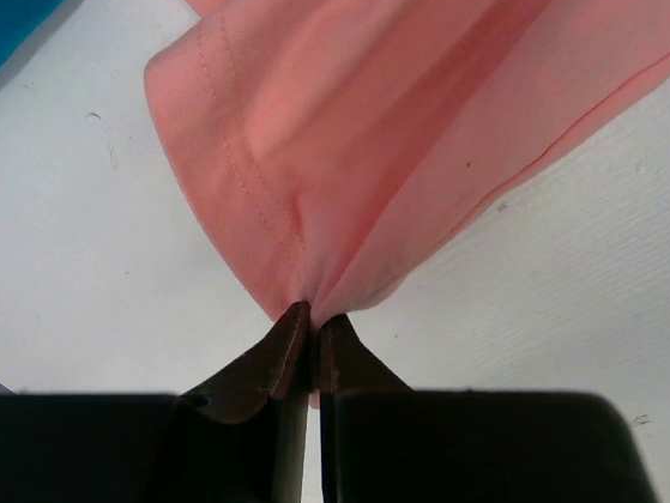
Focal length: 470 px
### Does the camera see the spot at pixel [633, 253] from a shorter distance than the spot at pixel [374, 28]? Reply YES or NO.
NO.

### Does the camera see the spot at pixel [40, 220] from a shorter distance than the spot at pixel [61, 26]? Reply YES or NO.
NO.

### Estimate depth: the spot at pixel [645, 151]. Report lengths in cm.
Around 15.2 centimeters.

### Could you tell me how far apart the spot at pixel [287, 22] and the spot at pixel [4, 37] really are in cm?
Around 9.3 centimeters.

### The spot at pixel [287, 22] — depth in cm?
Around 14.8 centimeters.

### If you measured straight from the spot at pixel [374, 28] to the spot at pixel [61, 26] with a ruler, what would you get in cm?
Around 10.9 centimeters.

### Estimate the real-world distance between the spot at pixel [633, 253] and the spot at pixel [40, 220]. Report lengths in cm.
Around 24.6 centimeters.

